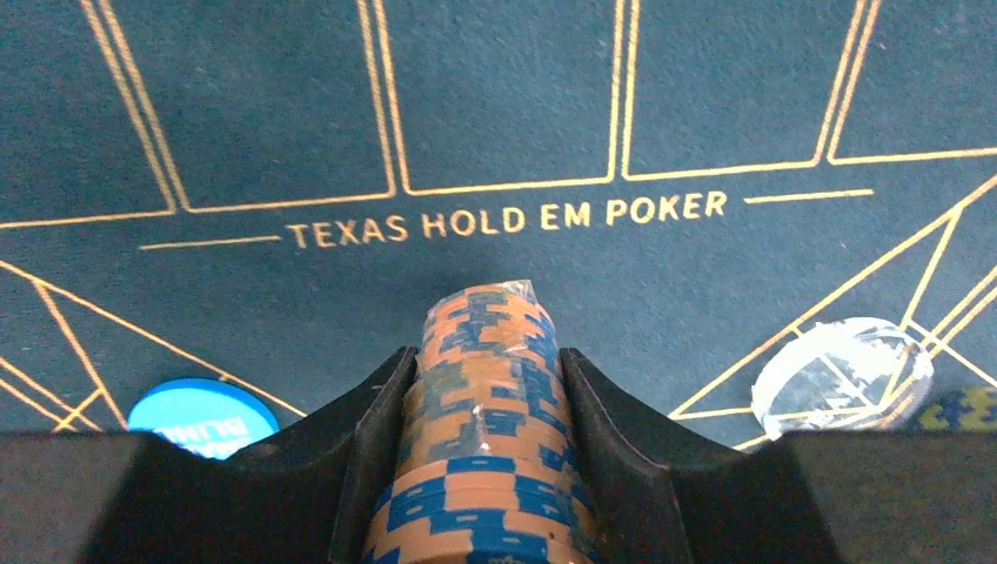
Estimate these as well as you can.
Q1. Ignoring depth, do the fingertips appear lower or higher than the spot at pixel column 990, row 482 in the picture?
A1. higher

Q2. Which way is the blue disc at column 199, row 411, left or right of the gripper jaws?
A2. left

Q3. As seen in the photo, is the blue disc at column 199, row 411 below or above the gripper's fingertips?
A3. below

